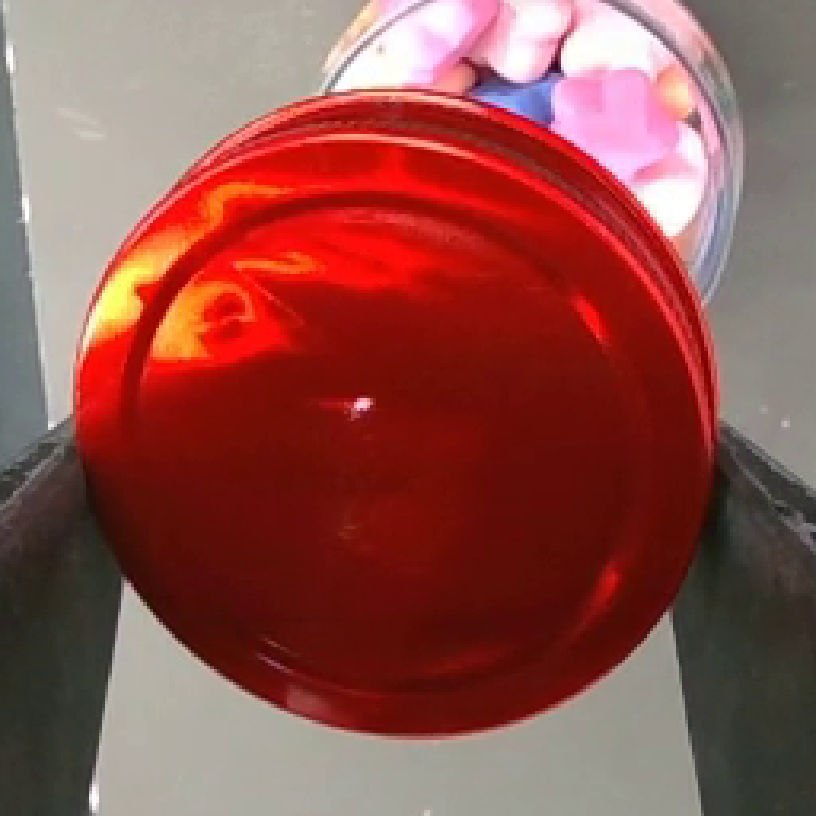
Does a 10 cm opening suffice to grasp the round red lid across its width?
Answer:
yes
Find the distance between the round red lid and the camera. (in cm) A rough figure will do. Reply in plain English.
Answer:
Maybe 12 cm.
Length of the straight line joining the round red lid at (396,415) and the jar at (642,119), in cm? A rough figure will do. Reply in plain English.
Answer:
I'd say 12 cm.
